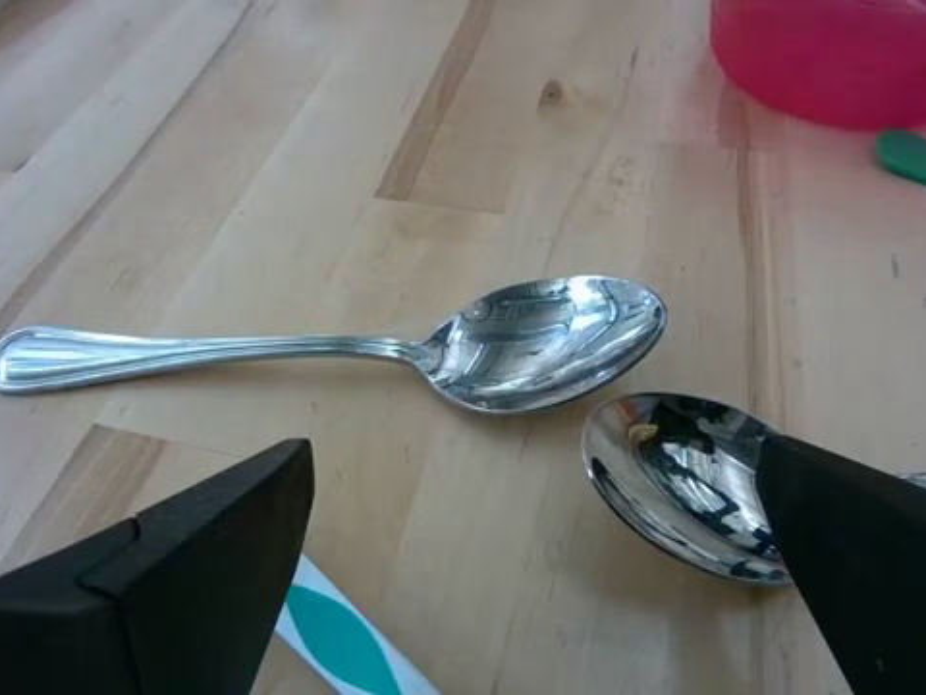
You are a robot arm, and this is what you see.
After a 90-degree counterclockwise rotation of the image, is the polished steel spoon near (670,443) positioned above or below the green handle?
Answer:
below
To grab the green handle from the side while staying clear of the polished steel spoon near (670,443), approach from its right or left side, camera's view?
Answer:
right
If a cord tied at the lens exactly reached the polished steel spoon near (670,443), would it be too short for the green handle?
Answer:
yes
